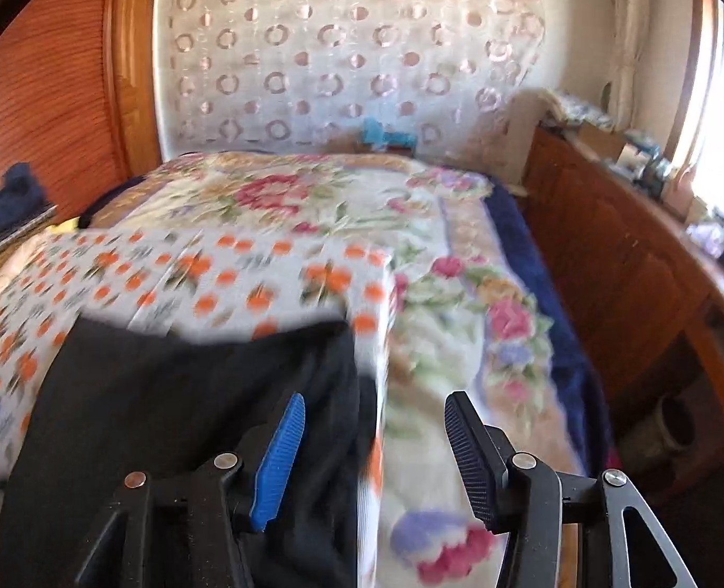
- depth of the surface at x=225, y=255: 30.6 cm.
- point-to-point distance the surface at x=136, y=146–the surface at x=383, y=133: 156.2 cm.
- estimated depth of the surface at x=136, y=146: 154.8 cm.
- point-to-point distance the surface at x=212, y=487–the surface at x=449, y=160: 199.7 cm.
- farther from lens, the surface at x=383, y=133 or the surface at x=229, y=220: The surface at x=383, y=133.
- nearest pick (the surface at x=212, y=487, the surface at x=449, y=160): The surface at x=212, y=487.
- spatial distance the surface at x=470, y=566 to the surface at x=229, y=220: 94.2 cm.
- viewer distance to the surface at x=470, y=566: 29.1 cm.
